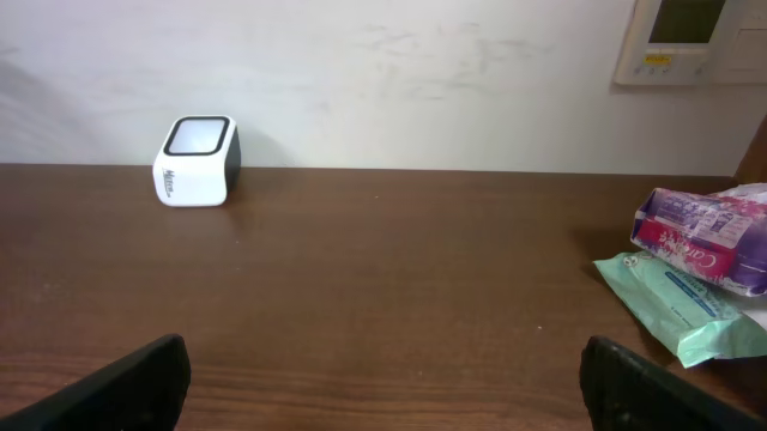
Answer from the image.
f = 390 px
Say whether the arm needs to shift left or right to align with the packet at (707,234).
Right.

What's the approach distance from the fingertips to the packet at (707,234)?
Roughly 7.6 inches.

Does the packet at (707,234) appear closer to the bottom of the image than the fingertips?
No.

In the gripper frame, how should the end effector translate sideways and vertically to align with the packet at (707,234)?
Right: 9.9 inches / down: 2.6 inches.

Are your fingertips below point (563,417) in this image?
No.

